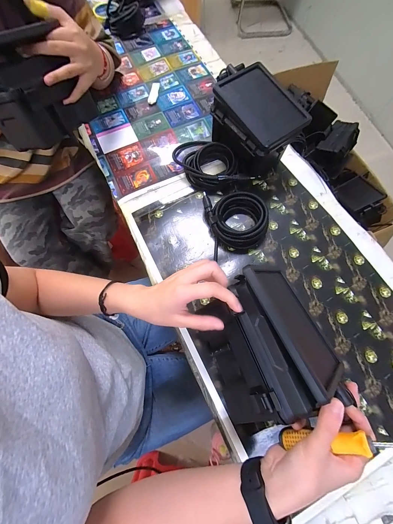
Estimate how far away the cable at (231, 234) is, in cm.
45.0
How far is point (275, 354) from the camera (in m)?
0.259
